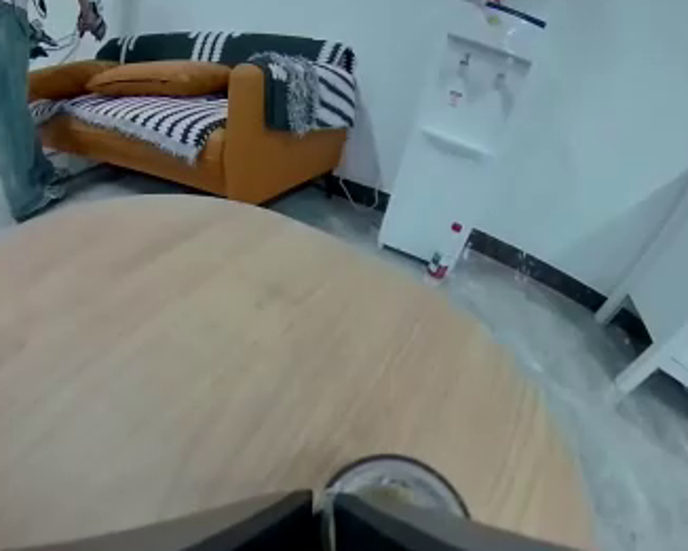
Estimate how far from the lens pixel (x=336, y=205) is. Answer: Depth: 1426 millimetres.
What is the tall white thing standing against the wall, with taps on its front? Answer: A water dispenser
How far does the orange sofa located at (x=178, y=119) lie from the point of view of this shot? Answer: It's roughly 897 millimetres from the lens.
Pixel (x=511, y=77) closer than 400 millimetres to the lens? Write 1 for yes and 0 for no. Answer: 0
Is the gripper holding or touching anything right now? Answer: The gripper's jaws are at the near rim of a round, dark-rimmed container, but it's unclear whether they are gripping it.
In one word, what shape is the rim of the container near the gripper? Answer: Round
